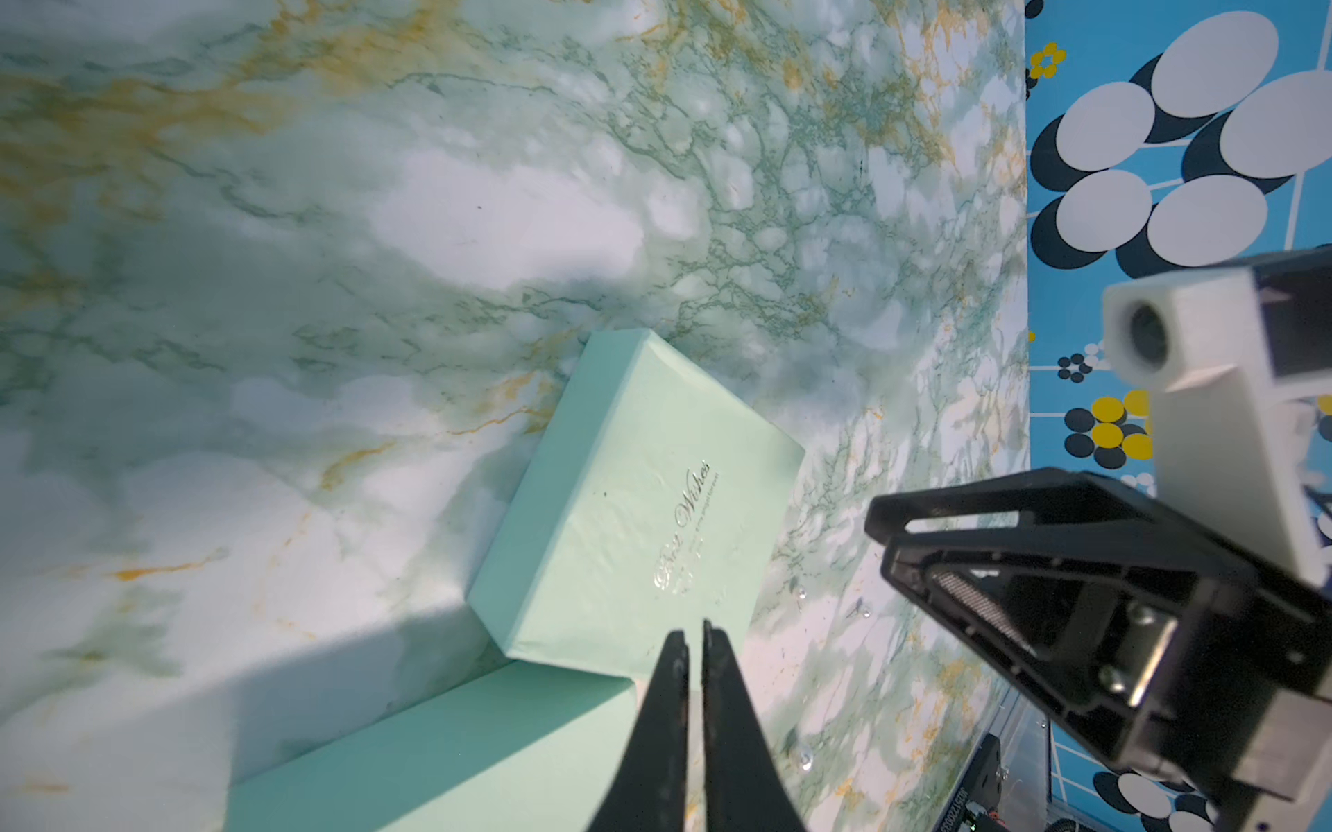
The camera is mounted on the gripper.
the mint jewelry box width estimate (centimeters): 9.6
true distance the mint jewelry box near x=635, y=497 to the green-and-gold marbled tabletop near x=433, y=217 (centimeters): 9.6
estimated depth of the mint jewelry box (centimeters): 14.2
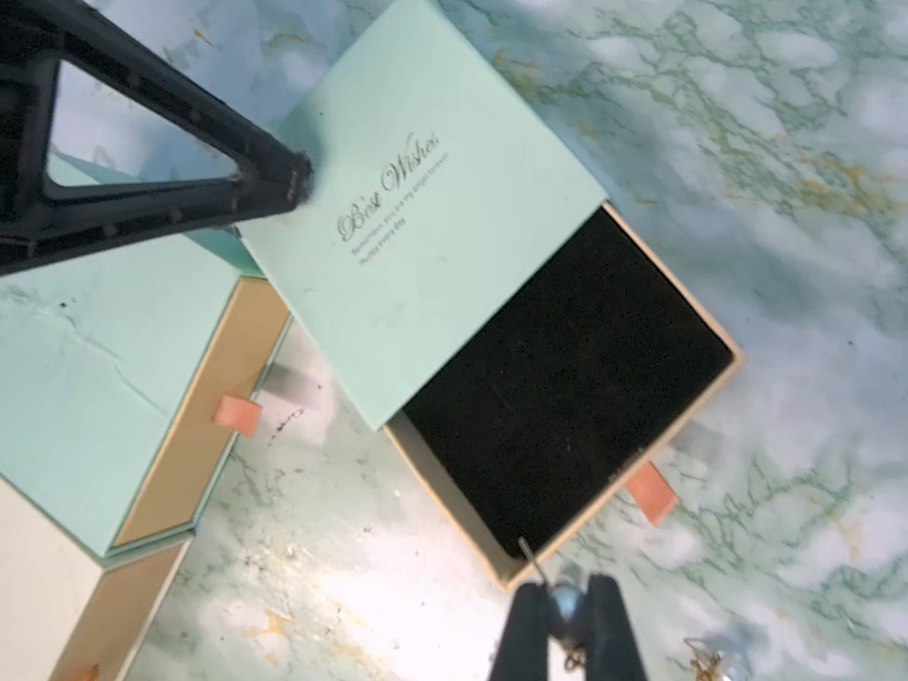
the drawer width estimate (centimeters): 5.5
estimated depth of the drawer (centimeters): 17.0
